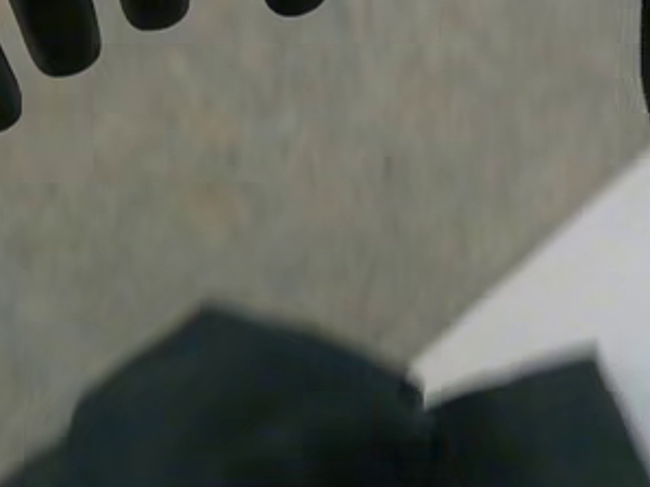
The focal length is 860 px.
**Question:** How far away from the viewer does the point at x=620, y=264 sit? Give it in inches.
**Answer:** approx. 17.3 inches

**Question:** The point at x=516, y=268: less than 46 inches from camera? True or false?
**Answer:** true

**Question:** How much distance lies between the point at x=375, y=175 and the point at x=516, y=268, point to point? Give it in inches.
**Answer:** approx. 4.3 inches

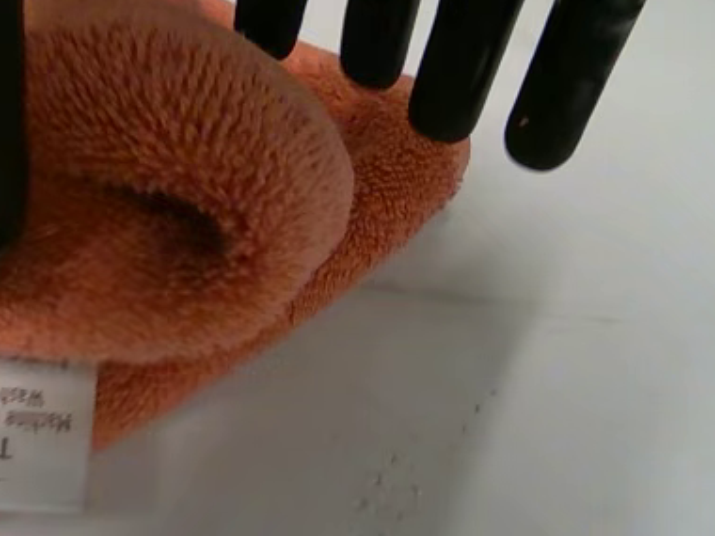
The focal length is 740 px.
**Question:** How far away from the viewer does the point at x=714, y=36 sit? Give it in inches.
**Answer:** approx. 14.9 inches

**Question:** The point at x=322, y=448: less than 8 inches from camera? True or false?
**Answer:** true

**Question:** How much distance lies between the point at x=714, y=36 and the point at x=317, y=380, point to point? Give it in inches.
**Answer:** approx. 12.3 inches

